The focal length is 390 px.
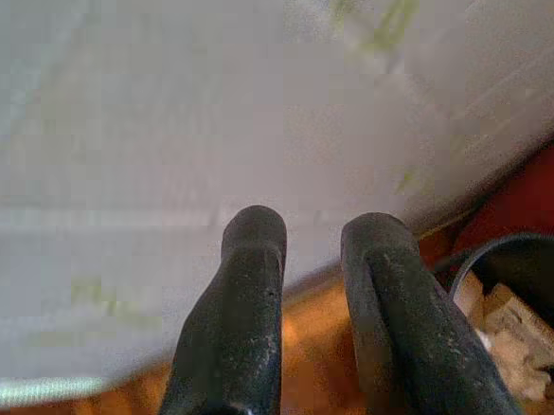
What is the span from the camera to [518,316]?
1.853 feet

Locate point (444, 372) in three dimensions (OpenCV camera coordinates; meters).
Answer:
(0.024, 0.024, 0.054)

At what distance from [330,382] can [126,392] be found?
0.330 m

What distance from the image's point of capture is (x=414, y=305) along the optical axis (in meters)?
0.061

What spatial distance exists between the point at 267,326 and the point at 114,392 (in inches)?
25.32

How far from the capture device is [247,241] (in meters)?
0.082

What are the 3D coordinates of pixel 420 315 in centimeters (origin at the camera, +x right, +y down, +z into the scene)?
(2.3, 1.7, 6.0)

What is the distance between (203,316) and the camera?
62 mm

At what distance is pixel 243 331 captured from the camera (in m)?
0.058

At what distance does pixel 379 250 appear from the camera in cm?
7.5

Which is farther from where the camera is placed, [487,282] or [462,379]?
[487,282]

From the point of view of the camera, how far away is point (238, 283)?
0.066 meters

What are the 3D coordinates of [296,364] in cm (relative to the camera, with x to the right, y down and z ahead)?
(3.4, 27.0, 65.9)

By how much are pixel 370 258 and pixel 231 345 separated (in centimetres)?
3.2

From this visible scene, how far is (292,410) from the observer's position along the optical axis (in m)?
0.628

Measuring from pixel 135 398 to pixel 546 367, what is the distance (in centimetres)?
62.2

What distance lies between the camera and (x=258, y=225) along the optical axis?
0.292ft

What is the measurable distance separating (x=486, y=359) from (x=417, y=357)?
0.011m

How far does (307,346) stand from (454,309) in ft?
2.134
